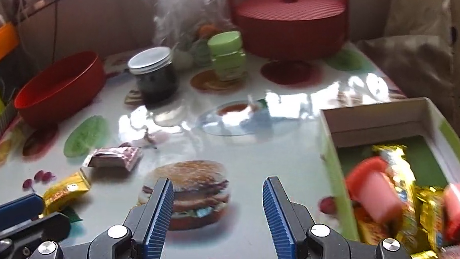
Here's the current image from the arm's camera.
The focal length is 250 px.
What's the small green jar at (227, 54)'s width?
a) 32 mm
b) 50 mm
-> b
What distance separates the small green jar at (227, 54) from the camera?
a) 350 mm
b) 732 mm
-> a
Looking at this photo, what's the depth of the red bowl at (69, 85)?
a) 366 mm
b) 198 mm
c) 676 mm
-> a
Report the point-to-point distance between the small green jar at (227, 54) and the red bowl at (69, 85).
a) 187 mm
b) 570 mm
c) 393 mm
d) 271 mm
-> d
